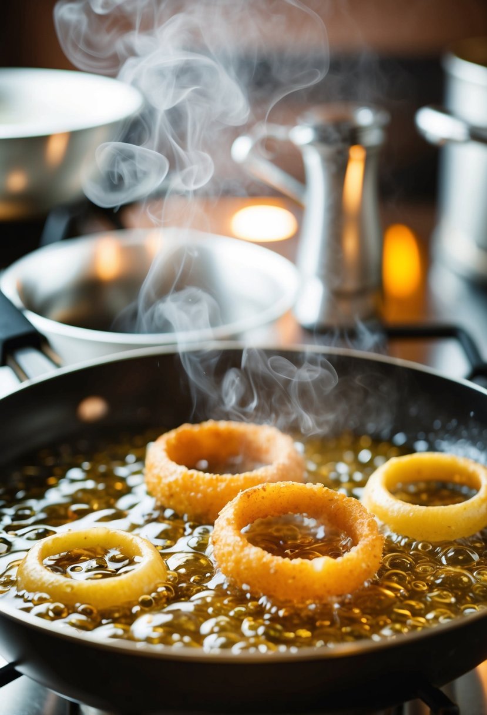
The onion ring at x=297, y=569 lies at roughly 57 centimetres from the camera.
Pixel x=117, y=465 lies at roughly 68 centimetres from the camera.
Pixel x=81, y=486 lies at roughly 66 centimetres from the camera.
Pixel x=146, y=290 lies at roughly 82 centimetres from the camera.
